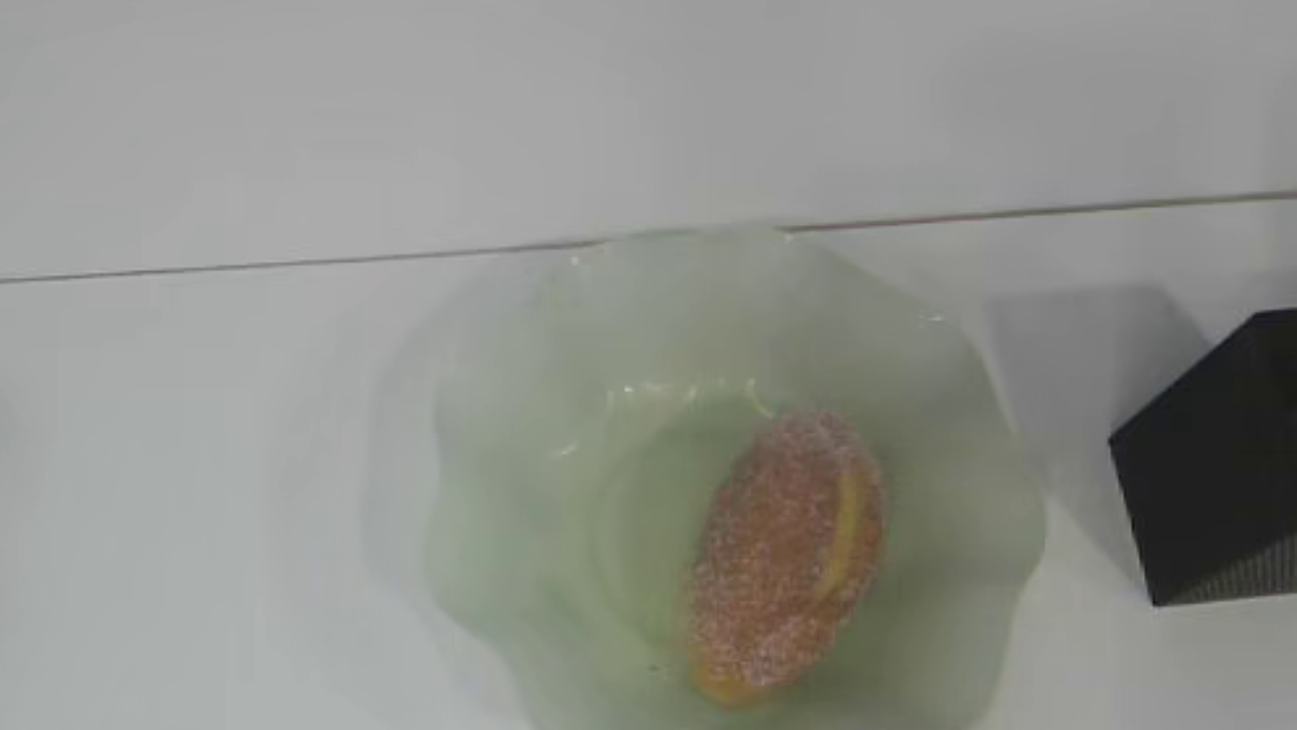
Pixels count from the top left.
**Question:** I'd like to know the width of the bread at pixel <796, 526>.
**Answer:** 5.8 centimeters

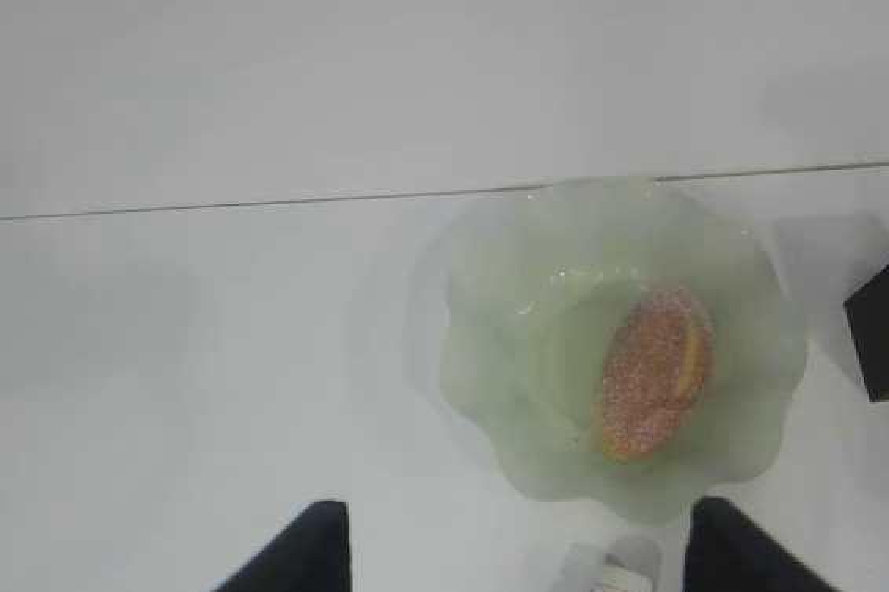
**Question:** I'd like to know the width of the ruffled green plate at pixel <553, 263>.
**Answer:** 21.3 centimeters

